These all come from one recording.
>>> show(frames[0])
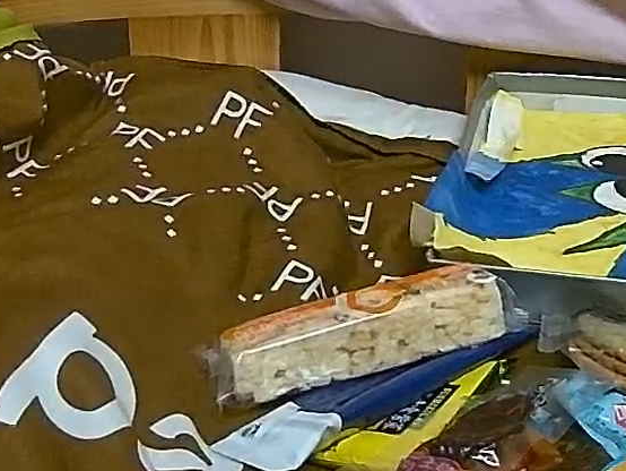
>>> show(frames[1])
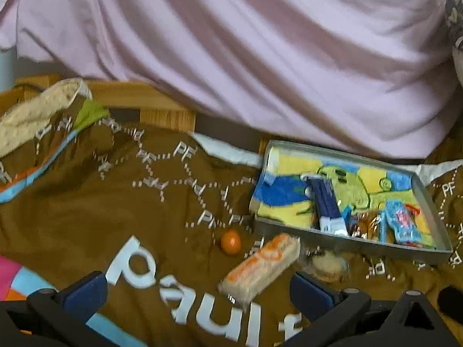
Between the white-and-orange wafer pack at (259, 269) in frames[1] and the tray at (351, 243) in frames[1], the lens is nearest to the white-and-orange wafer pack.
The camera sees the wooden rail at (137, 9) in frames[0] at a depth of 59.5 centimetres.
